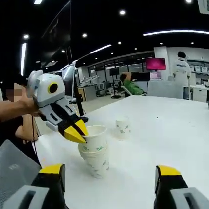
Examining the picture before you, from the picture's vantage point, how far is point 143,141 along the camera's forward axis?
0.368 metres

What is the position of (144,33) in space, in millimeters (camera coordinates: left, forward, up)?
(-1320, 2810, 2524)

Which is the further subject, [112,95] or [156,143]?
[112,95]

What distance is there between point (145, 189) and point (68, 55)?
2.952 ft

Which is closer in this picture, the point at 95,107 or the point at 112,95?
the point at 95,107

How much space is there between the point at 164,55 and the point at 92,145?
5131 millimetres

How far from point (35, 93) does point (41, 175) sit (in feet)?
0.606

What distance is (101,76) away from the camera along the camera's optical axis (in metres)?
5.764

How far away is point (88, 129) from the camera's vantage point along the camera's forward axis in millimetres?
258

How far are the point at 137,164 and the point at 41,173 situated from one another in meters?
0.279

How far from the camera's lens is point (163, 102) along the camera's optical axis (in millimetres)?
861

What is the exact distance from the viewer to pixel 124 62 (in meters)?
5.405

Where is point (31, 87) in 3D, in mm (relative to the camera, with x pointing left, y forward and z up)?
(165, 192, 42)

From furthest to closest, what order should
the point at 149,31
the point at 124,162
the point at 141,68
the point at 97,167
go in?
the point at 141,68
the point at 149,31
the point at 124,162
the point at 97,167

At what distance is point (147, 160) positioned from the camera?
269mm

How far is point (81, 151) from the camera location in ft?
0.699

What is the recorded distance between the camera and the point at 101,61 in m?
5.609
